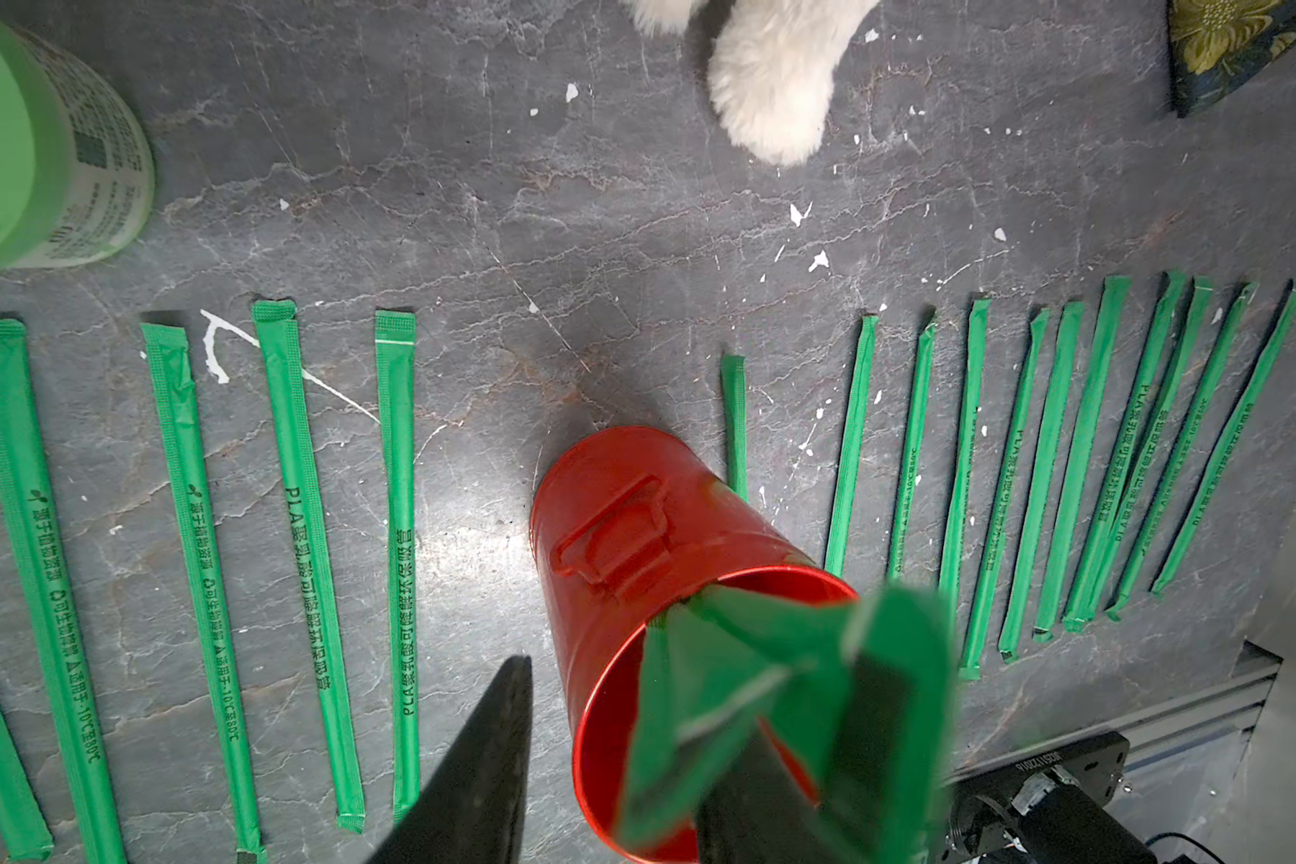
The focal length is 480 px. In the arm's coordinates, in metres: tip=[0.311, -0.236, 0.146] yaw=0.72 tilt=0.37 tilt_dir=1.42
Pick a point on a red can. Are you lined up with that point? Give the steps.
Red can: pixel (641, 529)
Where the gripper would land: (526, 465)
Offset right in the image ~ 0.025 m
Offset up in the image ~ 0.004 m
Image right, in the arm's axes = (cos(yaw), sin(yaw)) = (cos(0.72), sin(0.72)) = (0.752, 0.659)
Image up, in the arm's axes = (-sin(yaw), cos(yaw)) = (-0.659, 0.752)
Move = offset right * image right + offset up * image up = 0.025 * (0.752, 0.659) + 0.004 * (-0.659, 0.752) = (0.016, 0.019) m
Goal = tip + move = (0.311, -0.236) + (0.016, 0.019) = (0.327, -0.217) m
Length of the move = sqrt(0.016**2 + 0.019**2) = 0.025 m
Lined up (within 0.02 m)? 0.025 >= 0.02, so no
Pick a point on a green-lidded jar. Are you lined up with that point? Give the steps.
Green-lidded jar: pixel (37, 166)
Where the gripper would land: (526, 465)
Offset right in the image ~ -0.118 m
Offset up in the image ~ 0.099 m
Image right, in the arm's axes = (cos(yaw), sin(yaw)) = (cos(0.72), sin(0.72)) = (0.752, 0.659)
Image up, in the arm's axes = (-sin(yaw), cos(yaw)) = (-0.659, 0.752)
Move = offset right * image right + offset up * image up = -0.118 * (0.752, 0.659) + 0.099 * (-0.659, 0.752) = (-0.154, -0.003) m
Goal = tip + move = (0.311, -0.236) + (-0.154, -0.003) = (0.157, -0.239) m
Length of the move = sqrt((-0.154)**2 + (-0.003)**2) = 0.154 m
Lined up (within 0.02 m)? 0.154 >= 0.02, so no
